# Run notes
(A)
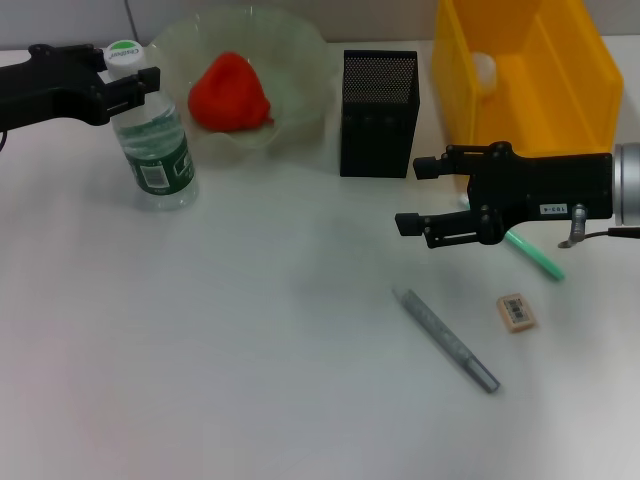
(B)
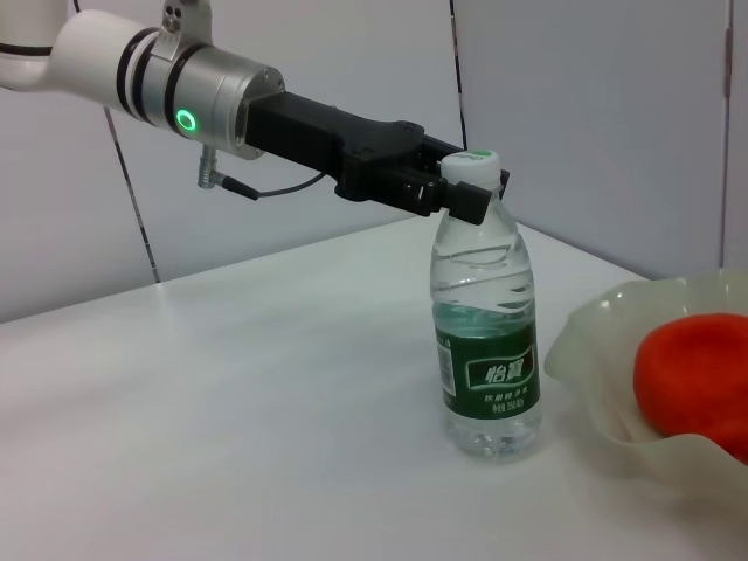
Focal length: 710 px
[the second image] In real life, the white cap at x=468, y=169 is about 3.0 cm long.
